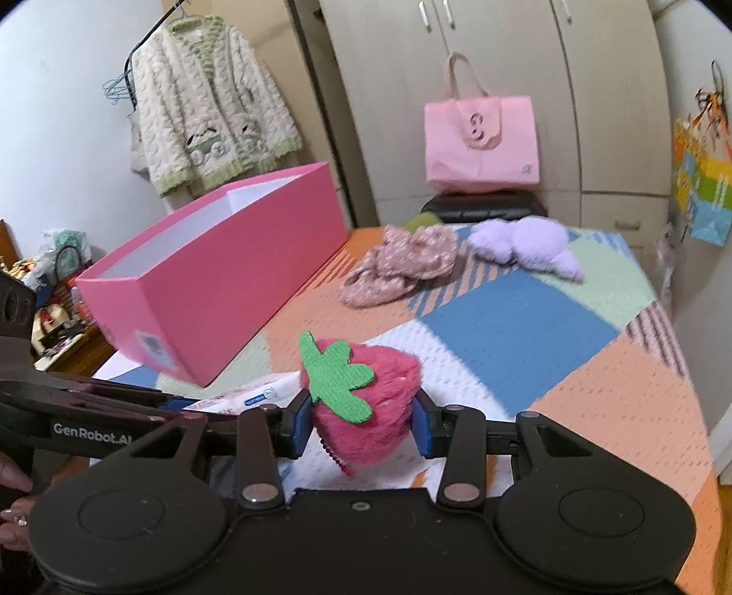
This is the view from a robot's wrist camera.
Answer this for the image: the floral pink cloth near (403, 265) closer to the camera than the black suitcase near (485, 208)? (Y/N)
Y
Answer this for the image: the pink tote bag near (481, 142) closer to the camera than the pink box near (220, 270)? (Y/N)
N
Answer this for the image: the purple plush near (525, 244) closer to the camera than the pink plush strawberry near (366, 407)? (Y/N)
N
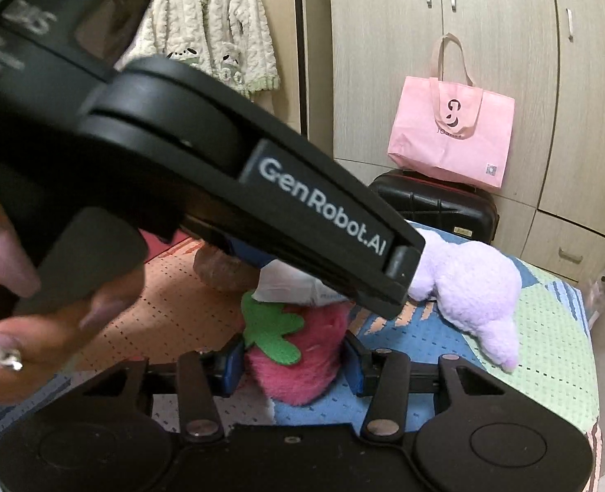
Answer this for the image: the spot at (345, 187) closer to the camera than the pink strawberry plush near (297, 355)? (Y/N)
Y
Answer this for the image: the spot at (520, 271) closer to the camera than the spot at (86, 320)? (Y/N)
N
Answer this for the image: the spot at (155, 120) closer to the camera than the spot at (134, 349)? (Y/N)
Y
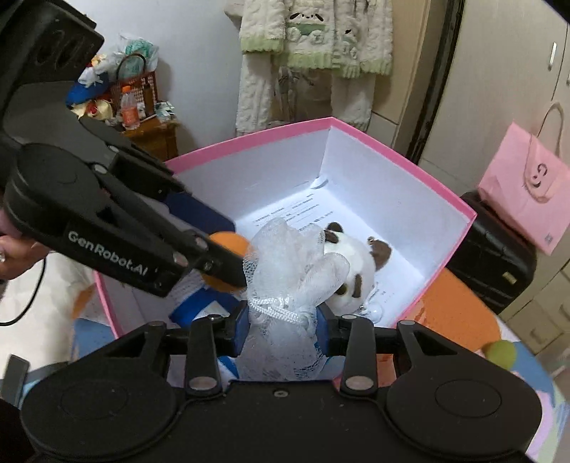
Answer this for the image: the spot at (383, 167) closer to the camera than the fuzzy cream-and-green garment near (313, 39)? (Y/N)
Y
Answer this for the image: the spot at (490, 220) closer to the camera than the spot at (332, 194)? (Y/N)
N
Answer this for the image: the spot at (492, 180) closer to the camera than the spot at (428, 344)? (Y/N)
N
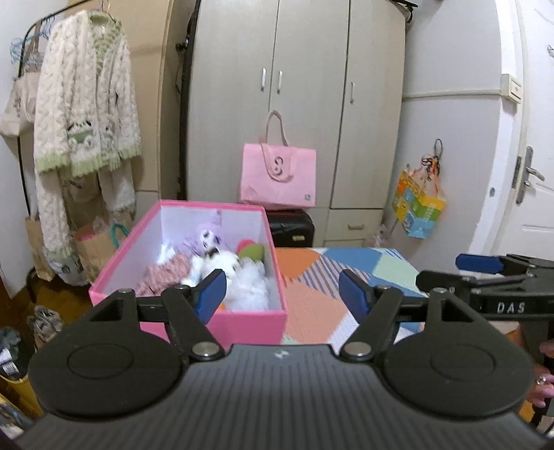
Answer this for the image: the pink box near (242, 324) closer to the camera than the black case near (292, 227)? (Y/N)
Y
Answer this for the image: the purple plush doll near (207, 237) closer to the camera than the spot at (263, 108)? (Y/N)
Y
Answer this for the image: the white fluffy toy near (242, 280) closer to the camera than the grey wardrobe near (304, 87)? (Y/N)
Y
